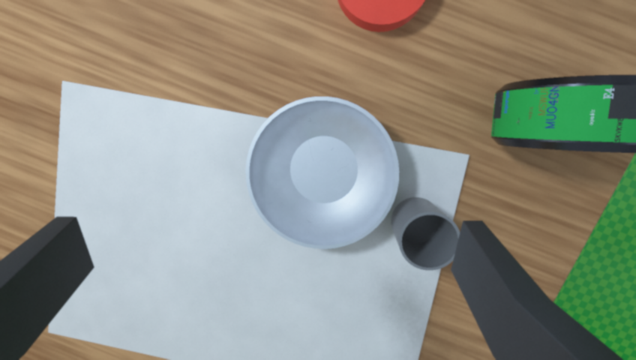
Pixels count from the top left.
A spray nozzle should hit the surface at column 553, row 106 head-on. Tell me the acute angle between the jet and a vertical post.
About 47 degrees.

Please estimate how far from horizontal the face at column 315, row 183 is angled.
About 0 degrees.

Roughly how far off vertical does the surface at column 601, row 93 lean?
About 73 degrees.

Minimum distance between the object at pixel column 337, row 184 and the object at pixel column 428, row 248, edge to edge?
About 0.3 inches.

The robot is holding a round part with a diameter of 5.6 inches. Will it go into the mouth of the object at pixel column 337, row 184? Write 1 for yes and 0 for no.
0

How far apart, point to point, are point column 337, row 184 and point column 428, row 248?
About 3.0 inches.

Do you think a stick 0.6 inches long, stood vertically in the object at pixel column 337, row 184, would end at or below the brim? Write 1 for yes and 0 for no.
1

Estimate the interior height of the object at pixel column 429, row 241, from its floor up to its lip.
About 1.7 inches.

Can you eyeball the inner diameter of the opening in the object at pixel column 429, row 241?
About 1.3 inches.

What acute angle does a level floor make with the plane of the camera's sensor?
About 10 degrees.

